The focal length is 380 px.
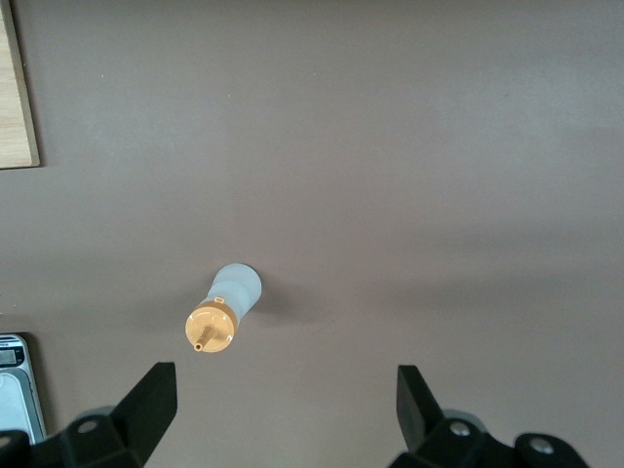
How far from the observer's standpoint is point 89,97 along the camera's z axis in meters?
0.52

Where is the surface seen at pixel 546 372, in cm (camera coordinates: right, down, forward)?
(36.1, 21.3, 58.0)

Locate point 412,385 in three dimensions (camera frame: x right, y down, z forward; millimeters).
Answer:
(34, 51, 128)

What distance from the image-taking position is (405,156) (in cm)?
52.7

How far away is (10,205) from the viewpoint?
54.9 cm

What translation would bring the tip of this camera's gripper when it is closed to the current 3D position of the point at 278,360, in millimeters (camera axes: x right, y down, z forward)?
(-45, 133, 420)

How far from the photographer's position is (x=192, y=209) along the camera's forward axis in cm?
54.5

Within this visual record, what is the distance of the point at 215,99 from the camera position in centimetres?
51.8

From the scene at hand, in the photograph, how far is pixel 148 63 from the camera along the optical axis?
51.1 cm

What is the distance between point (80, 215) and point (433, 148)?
518mm

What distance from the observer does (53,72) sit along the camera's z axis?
51.5 centimetres

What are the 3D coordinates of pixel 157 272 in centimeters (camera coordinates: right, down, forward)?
(-23.5, 5.5, 56.3)

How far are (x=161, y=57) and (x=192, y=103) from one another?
0.240 feet

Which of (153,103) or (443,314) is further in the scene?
(443,314)

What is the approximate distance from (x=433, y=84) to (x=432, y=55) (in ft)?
0.12

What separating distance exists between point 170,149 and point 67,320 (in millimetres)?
313

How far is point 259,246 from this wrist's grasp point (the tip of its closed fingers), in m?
0.40

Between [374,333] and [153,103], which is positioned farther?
[374,333]

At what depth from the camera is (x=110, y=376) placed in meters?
0.59

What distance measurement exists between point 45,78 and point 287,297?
456mm

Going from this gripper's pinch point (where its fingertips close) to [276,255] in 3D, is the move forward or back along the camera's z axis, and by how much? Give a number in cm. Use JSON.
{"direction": "forward", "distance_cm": 39.1}

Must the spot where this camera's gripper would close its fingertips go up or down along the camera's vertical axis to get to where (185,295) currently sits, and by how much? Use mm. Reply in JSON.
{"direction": "down", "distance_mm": 31}

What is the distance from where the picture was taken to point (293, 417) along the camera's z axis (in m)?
0.60

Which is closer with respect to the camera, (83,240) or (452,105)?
(452,105)

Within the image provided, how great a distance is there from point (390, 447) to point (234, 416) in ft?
0.84
